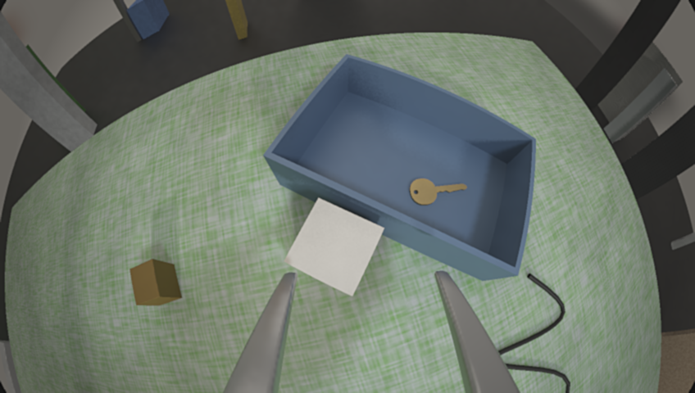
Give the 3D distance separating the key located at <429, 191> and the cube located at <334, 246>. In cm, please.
Roughly 10.0 cm.
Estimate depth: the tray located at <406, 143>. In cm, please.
21.6 cm.
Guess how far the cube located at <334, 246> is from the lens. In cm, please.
I'd say 14.0 cm.
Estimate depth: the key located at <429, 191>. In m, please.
Maybe 0.196 m.
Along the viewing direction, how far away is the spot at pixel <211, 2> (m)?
That's 1.634 m.
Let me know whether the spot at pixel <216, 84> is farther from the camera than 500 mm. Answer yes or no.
no
